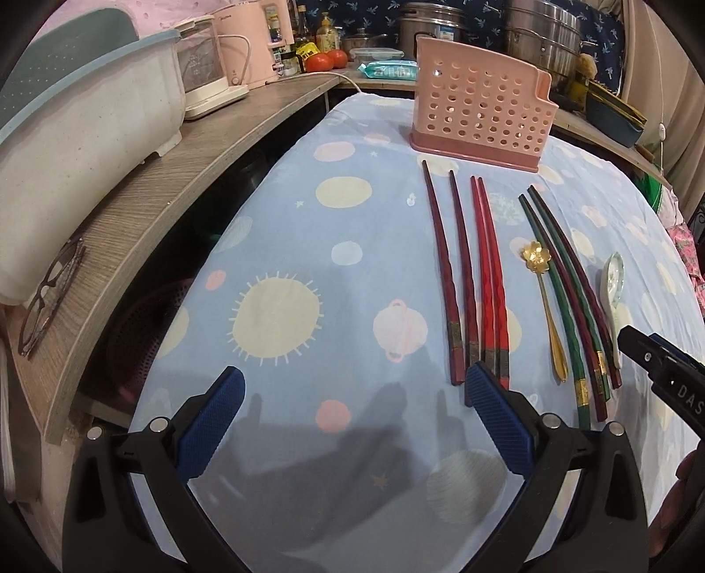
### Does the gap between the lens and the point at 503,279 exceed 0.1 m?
Yes.

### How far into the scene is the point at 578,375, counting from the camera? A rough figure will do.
0.13 m.

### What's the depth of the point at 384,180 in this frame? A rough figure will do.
0.26 m.

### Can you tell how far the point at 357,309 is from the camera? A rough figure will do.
0.18 m.

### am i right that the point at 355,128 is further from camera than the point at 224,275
Yes.

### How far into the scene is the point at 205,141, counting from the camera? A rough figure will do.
0.28 m.

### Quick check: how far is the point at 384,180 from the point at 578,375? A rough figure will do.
0.24 m.

